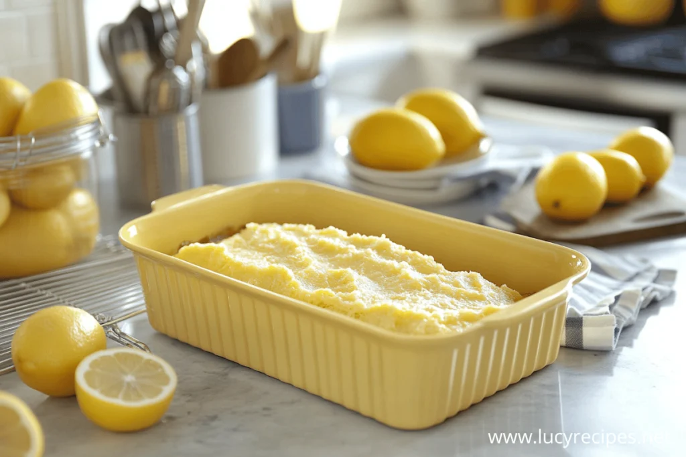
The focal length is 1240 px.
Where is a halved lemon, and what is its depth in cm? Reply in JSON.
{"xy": [124, 389], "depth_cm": 82.3}
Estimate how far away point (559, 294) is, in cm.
83.7
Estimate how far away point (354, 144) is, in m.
1.186
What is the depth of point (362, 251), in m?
0.924
